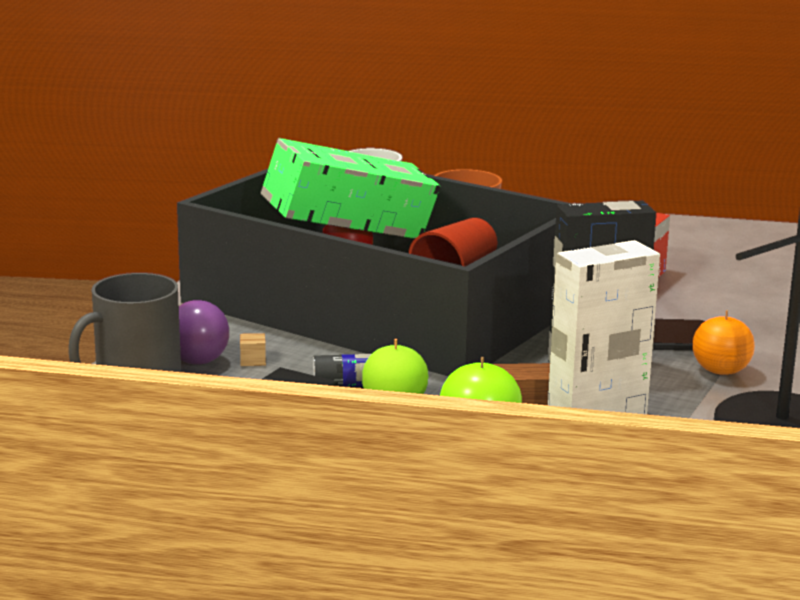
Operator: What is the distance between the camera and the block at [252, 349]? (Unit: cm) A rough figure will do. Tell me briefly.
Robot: The block at [252, 349] is at a depth of 163 centimeters.
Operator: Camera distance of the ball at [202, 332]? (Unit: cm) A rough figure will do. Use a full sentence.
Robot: The distance from the camera to the ball at [202, 332] comes out to 160 centimeters.
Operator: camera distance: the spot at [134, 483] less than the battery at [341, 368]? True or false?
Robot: True
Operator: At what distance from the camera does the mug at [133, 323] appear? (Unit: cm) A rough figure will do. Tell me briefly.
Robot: The mug at [133, 323] sits 152 centimeters from the camera.
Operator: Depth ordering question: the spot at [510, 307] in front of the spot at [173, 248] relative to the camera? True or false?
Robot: True
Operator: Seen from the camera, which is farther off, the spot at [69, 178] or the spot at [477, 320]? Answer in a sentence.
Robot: Checking the spot at [69, 178] against the spot at [477, 320], the farther from the camera turns out to be the spot at [69, 178].
